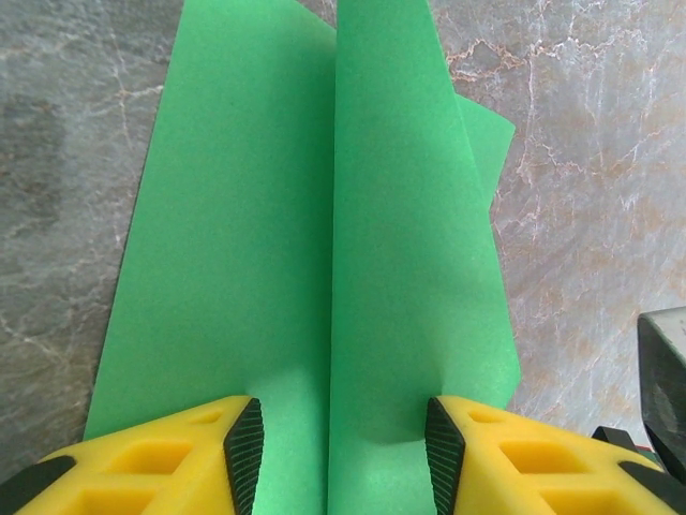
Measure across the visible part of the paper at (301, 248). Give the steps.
True span ~ 8.2 cm
Opposite edges: (135, 211), (503, 293)
Span in pixels = sqrt((503 - 135)**2 + (293 - 211)**2) = 377 px
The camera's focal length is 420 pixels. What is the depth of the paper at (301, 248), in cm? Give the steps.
Distance = focal length * true span / span in pixels = 420 * 8.2 / 377 = 9.1 cm
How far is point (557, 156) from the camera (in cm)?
17.8
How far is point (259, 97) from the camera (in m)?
0.084
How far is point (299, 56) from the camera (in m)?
0.089
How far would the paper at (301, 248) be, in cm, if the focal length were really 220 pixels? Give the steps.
Distance = focal length * true span / span in pixels = 220 * 8.2 / 377 = 4.8 cm
